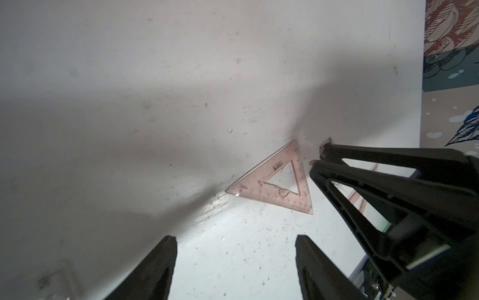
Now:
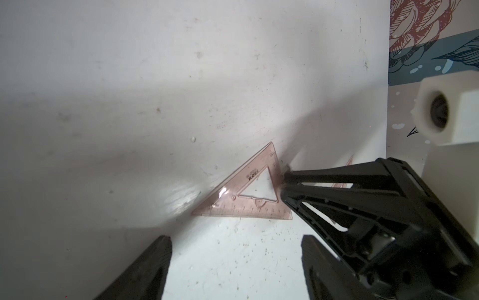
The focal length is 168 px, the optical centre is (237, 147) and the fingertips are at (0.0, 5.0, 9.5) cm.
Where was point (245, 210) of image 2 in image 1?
[270, 197]
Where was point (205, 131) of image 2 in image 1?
[240, 124]
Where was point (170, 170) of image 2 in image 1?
[212, 154]
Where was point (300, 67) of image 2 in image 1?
[325, 71]
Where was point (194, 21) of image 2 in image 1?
[236, 34]
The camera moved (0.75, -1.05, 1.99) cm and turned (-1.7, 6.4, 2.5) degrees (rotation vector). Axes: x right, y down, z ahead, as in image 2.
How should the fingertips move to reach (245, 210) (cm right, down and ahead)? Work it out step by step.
Match in image 1: (270, 197)
Lens distortion: small
With the camera's turn undone = (270, 197) rotated by (1.7, -6.4, -2.5) degrees = (253, 190)
Parallax in y = 190 − 210 = -20 px
Pixels from centre = 190 − 147 = 43 px
Depth = (focal length × move down − pixels from centre × move ahead) ÷ parallax = (168 × (-1.05) − 43 × 1.99) ÷ (-20) = (-176.4 − 85.57) ÷ (-20) = -261.97 ÷ (-20) = 13.1 cm
Right of the camera ≈ 0.7 cm
Down from the camera ≈ 4.6 cm
Offset = (right, down, depth) − fingertips = (0.7, 4.6, 13.1) − (0.0, 5.0, 9.5) = (0.7, -0.4, 3.6) cm
Is that point where the fingertips would close? no
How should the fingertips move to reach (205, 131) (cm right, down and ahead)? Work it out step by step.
Match in image 1: (240, 124)
Lens distortion: small
With the camera's turn undone = (240, 124) rotated by (1.7, -6.4, -2.5) degrees = (220, 119)
Parallax in x = 220 − 205 = 15 px
Pixels from centre = 220 − 237 = -17 px
Depth = (focal length × move right − pixels from centre × move ahead) ÷ parallax = (168 × 0.75 − (-17) × 1.99) ÷ 15 = (126 − (-33.83)) ÷ 15 = 159.83 ÷ 15 = 10.7 cm
Right of the camera = (x − centre x) × depth ÷ focal length = (205 − 237) × 10.7 ÷ 168 = -2.0 cm
Down from the camera = (y − centre y) × depth ÷ focal length = (131 − 147) × 10.7 ÷ 168 = -1.0 cm
Offset = (right, down, depth) − fingertips = (-2.0, -1.0, 10.7) − (0.0, 5.0, 9.5) = (-2.0, -6.0, 1.2) cm
Is that point where the fingertips would close? no
